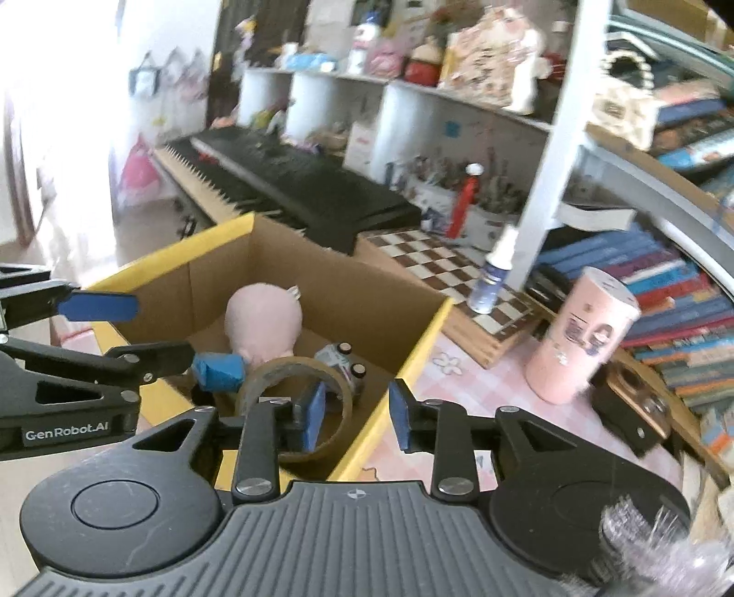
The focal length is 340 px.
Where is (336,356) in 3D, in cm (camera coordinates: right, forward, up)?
(-1.7, 31.6, -4.7)

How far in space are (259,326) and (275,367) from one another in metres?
0.05

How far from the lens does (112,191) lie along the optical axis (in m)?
1.85

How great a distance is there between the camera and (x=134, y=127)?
1.70 meters

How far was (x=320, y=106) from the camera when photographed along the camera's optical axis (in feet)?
3.12

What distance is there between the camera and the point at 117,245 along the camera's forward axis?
1.75 metres

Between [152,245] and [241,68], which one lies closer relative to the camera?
[241,68]

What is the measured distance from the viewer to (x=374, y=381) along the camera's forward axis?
0.34m

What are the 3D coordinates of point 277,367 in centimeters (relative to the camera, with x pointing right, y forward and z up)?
(-6.0, 25.6, -4.7)

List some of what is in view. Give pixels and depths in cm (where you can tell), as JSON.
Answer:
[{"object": "chessboard", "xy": [447, 271], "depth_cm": 48.7}, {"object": "spray bottle", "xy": [494, 275], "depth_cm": 38.3}, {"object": "pink plush pig", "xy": [261, 322], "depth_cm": 29.5}, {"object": "small toy car", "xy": [342, 363]}, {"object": "pink cylinder", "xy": [581, 338], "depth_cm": 32.0}, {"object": "yellow-rimmed cardboard box", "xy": [413, 348]}]

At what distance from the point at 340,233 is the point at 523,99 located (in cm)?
35.8

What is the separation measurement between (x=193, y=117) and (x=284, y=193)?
6.392 feet

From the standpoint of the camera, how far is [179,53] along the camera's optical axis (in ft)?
5.14

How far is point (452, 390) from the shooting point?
1.196ft

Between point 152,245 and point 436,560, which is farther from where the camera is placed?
point 152,245

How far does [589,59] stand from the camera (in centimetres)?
28.4

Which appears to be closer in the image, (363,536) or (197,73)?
(363,536)

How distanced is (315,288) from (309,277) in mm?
14
